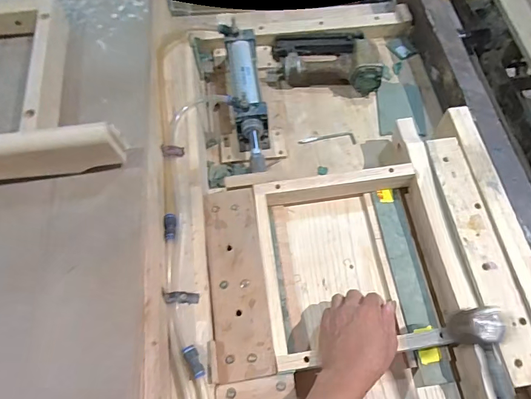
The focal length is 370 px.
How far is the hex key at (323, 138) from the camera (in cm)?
72.1
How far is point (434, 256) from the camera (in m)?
0.55
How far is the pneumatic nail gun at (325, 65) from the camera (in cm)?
76.5
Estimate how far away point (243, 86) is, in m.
0.66
